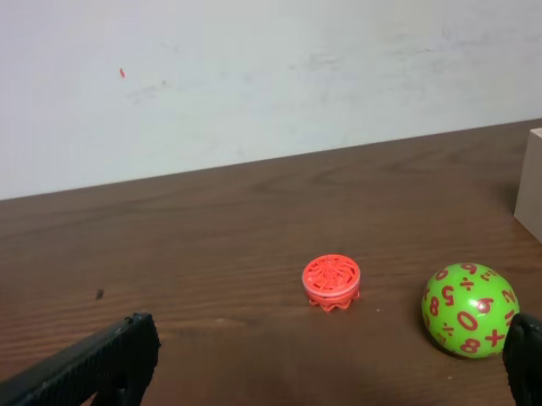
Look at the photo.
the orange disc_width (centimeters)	5
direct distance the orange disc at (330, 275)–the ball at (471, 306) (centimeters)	12
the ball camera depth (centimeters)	23
